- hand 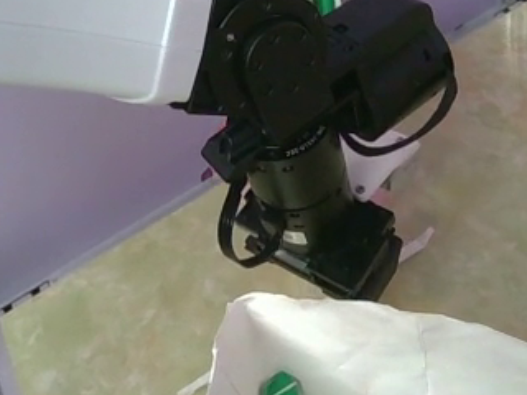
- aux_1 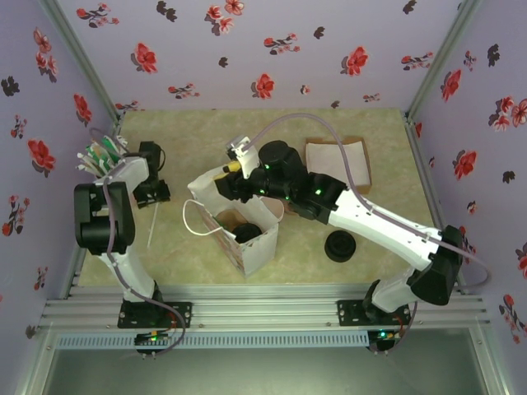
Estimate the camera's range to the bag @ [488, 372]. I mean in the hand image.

Approximately 6.8 inches

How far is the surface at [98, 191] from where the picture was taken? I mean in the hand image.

Approximately 26.6 inches

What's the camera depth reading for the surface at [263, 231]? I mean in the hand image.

Approximately 16.0 inches

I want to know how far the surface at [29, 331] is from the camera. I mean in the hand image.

Approximately 23.2 inches

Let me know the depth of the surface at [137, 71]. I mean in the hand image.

Approximately 9.9 inches

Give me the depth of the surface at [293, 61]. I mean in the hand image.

Approximately 11.1 inches

